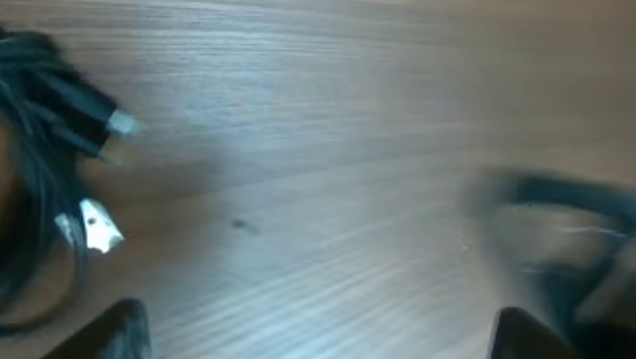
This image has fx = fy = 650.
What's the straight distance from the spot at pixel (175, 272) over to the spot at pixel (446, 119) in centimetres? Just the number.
18.9
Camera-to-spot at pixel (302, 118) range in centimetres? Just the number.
28.5
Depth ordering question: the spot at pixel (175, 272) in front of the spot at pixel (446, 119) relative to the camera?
Yes
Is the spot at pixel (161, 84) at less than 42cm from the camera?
Yes
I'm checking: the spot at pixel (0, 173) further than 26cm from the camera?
No
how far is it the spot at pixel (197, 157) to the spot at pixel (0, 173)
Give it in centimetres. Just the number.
7.2
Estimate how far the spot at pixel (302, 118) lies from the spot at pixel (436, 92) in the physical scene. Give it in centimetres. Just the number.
10.7
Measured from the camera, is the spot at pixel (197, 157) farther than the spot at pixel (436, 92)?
No
